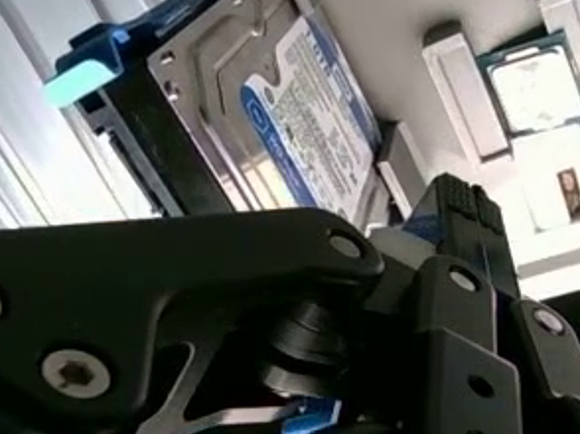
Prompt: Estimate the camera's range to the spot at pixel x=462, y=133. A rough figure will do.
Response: Close to 32cm.

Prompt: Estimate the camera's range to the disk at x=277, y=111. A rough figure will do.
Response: Close to 23cm.

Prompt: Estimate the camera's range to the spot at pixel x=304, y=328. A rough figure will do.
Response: Close to 11cm.

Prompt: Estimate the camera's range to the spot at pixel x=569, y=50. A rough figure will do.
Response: Close to 29cm.

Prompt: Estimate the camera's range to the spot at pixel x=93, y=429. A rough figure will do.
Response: Close to 7cm.

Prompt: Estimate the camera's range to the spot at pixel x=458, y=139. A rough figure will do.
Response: Close to 33cm.

